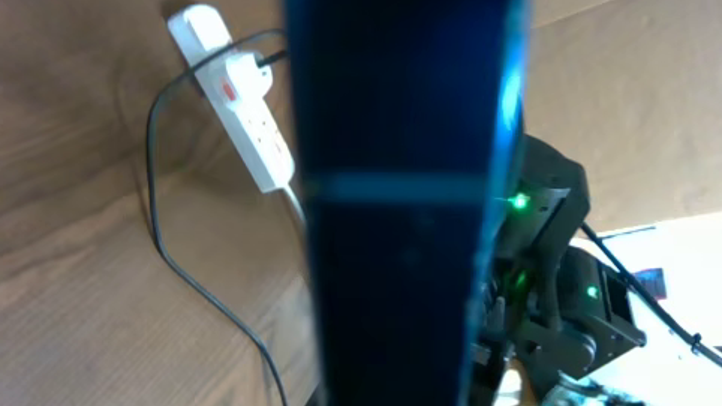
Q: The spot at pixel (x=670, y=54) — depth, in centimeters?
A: The camera is 71.7 centimeters from the spot at pixel (x=670, y=54).
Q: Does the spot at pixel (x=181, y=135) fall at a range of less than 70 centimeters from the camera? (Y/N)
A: Y
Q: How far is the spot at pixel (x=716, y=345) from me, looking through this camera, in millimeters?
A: Estimated at 361 millimeters.
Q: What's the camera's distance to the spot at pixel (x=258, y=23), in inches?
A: About 25.5 inches from the camera.
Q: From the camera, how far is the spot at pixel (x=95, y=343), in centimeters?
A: 36.3 centimeters, roughly.
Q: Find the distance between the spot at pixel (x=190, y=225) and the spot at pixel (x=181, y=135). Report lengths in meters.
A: ~0.089 meters
